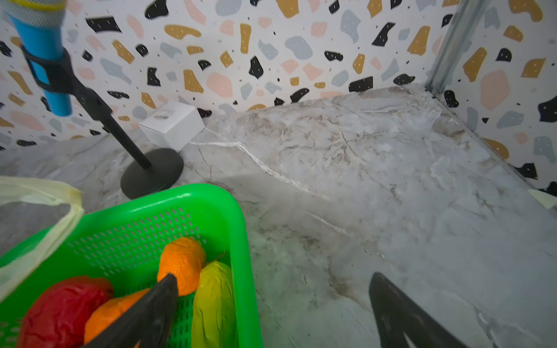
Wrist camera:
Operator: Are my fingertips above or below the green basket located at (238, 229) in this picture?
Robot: In the picture, the fingertips are below the green basket located at (238, 229).
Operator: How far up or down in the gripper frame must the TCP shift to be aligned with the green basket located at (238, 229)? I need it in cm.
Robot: Shift 3.9 centimeters down.
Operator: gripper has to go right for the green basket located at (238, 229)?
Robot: No
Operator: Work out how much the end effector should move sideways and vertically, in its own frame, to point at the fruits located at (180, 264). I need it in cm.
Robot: Shift 9.9 centimeters left and 9.1 centimeters down.
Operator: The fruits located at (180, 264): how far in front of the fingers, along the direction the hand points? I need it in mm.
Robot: About 85 millimeters, forward only.
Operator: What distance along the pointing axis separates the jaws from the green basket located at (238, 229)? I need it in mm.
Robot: 78 millimeters more.
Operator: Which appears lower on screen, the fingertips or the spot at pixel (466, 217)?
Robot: The fingertips are lower in the image.
